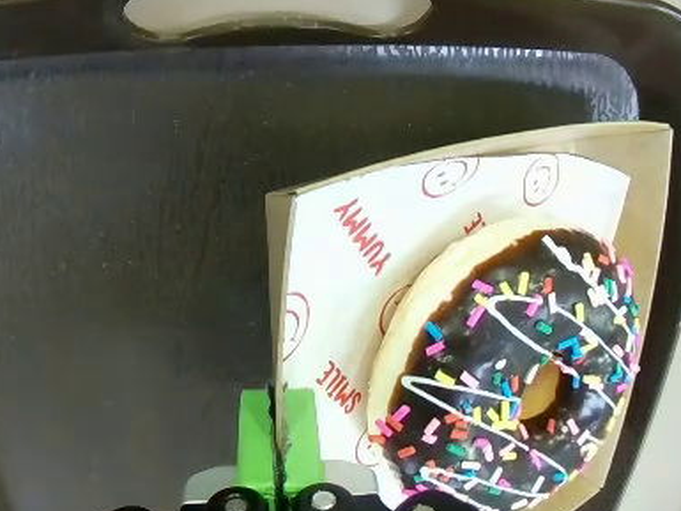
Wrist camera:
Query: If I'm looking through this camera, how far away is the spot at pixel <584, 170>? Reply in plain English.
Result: Around 16.1 centimetres.
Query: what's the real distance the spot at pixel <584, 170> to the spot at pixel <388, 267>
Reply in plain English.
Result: The distance is about 6.1 centimetres.
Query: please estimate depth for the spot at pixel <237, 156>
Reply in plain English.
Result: Roughly 19.3 centimetres.
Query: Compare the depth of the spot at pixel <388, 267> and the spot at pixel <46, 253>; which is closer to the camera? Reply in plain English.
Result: Looks like the spot at pixel <388, 267>.
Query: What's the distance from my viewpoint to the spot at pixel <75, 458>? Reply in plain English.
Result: The depth is 23.3 centimetres.
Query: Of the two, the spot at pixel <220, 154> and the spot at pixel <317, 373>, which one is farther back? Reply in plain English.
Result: The spot at pixel <220, 154>.
